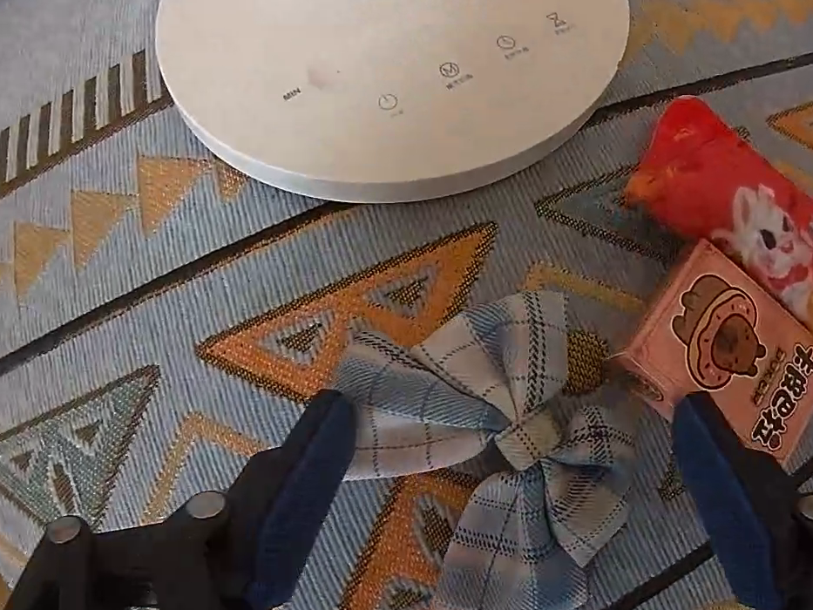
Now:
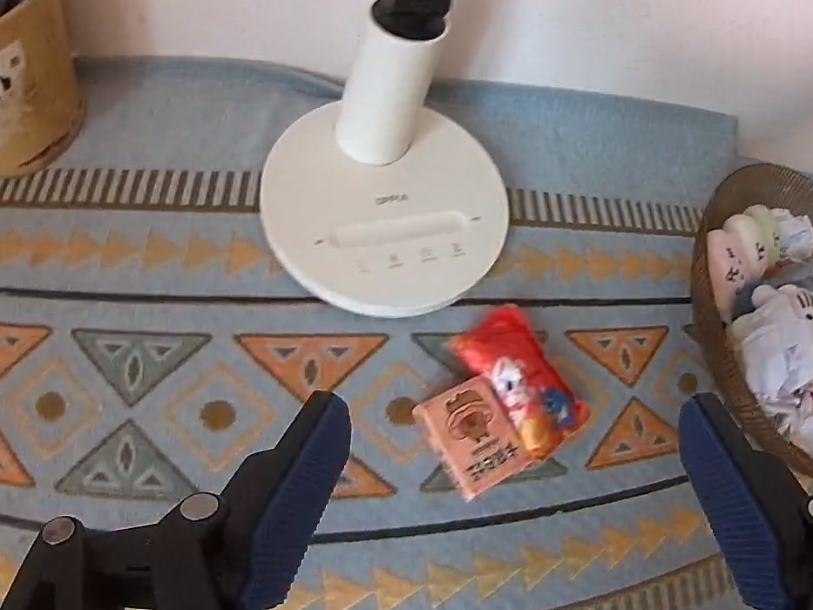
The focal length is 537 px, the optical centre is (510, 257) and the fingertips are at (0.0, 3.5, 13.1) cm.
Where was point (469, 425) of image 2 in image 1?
[729, 347]
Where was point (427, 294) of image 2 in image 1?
[537, 120]
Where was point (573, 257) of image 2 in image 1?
[721, 6]
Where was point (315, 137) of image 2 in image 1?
out of view
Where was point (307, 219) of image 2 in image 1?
[257, 66]
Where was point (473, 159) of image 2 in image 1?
out of view
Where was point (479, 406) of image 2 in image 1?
[729, 302]
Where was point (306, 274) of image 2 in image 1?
[288, 168]
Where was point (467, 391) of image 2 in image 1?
[698, 283]
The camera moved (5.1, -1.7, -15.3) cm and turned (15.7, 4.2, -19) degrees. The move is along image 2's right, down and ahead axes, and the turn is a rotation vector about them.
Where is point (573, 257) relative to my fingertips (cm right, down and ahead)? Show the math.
In image 1: (721, 6)
Lens distortion: too large to triangulate
Depth ≈ 37.5 cm
Right of the camera = (x - centre x) × depth / focal length = (573 - 510) × 37.5 / 537 = 4.4 cm
Down from the camera = (y - centre y) × depth / focal length = (257 - 257) × 37.5 / 537 = 0.0 cm
Offset = (right, down, depth) - fingertips = (4.4, 0.0, 37.5) - (0.0, 3.5, 13.1) = (4.4, -3.5, 24.4) cm
Between the fingers? no
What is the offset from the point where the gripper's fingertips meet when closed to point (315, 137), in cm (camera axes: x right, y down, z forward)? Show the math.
In image 1: out of view, so can't triangulate
Depth ≈ 32.1 cm
Right of the camera ≈ -12.4 cm
Down from the camera ≈ -7.7 cm
Offset = (right, down, depth) - fingertips = (-12.4, -7.7, 32.1) - (0.0, 3.5, 13.1) = (-12.4, -11.2, 19.0) cm
Between the fingers? no
